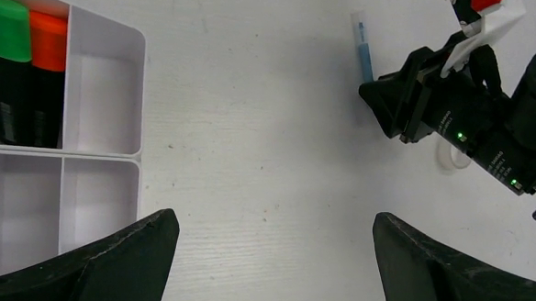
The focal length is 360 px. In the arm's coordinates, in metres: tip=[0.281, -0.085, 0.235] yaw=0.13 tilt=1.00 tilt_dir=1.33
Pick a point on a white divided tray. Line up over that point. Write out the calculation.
White divided tray: at (140, 93)
Going straight down, the gripper lands at: (172, 199)
Gap right in the image ≈ -0.035 m
Gap up in the image ≈ 0.086 m
Image right, in the arm's axes = (cos(yaw), sin(yaw)) = (cos(0.13), sin(0.13)) = (0.992, 0.130)
Image up, in the arm's axes = (-sin(yaw), cos(yaw)) = (-0.130, 0.992)
Move = gap right × image right + gap up × image up = -0.035 × (0.992, 0.130) + 0.086 × (-0.130, 0.992) = (-0.046, 0.081) m
Target = tip + move = (0.281, -0.085) + (-0.046, 0.081) = (0.235, -0.004) m
Length of the move = √((-0.046)² + 0.081²) = 0.093 m
Lined up before moving (within 0.02 m)? 0.093 ≥ 0.02, so no
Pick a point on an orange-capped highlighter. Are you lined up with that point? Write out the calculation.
Orange-capped highlighter: at (49, 32)
Going straight down, the gripper lands at: (172, 199)
Gap right in the image ≈ -0.093 m
Gap up in the image ≈ 0.113 m
Image right, in the arm's axes = (cos(yaw), sin(yaw)) = (cos(0.13), sin(0.13)) = (0.992, 0.130)
Image up, in the arm's axes = (-sin(yaw), cos(yaw)) = (-0.130, 0.992)
Move = gap right × image right + gap up × image up = -0.093 × (0.992, 0.130) + 0.113 × (-0.130, 0.992) = (-0.107, 0.100) m
Target = tip + move = (0.281, -0.085) + (-0.107, 0.100) = (0.174, 0.015) m
Length of the move = √((-0.107)² + 0.100²) = 0.146 m
Lined up (within 0.02 m)? 0.146 ≥ 0.02, so no
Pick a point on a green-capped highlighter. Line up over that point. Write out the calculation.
Green-capped highlighter: at (14, 29)
Going straight down, the gripper lands at: (172, 199)
Gap right in the image ≈ -0.110 m
Gap up in the image ≈ 0.108 m
Image right, in the arm's axes = (cos(yaw), sin(yaw)) = (cos(0.13), sin(0.13)) = (0.992, 0.130)
Image up, in the arm's axes = (-sin(yaw), cos(yaw)) = (-0.130, 0.992)
Move = gap right × image right + gap up × image up = -0.110 × (0.992, 0.130) + 0.108 × (-0.130, 0.992) = (-0.123, 0.093) m
Target = tip + move = (0.281, -0.085) + (-0.123, 0.093) = (0.158, 0.008) m
Length of the move = √((-0.123)² + 0.093²) = 0.154 m
Lined up before moving (within 0.02 m)? 0.154 ≥ 0.02, so no
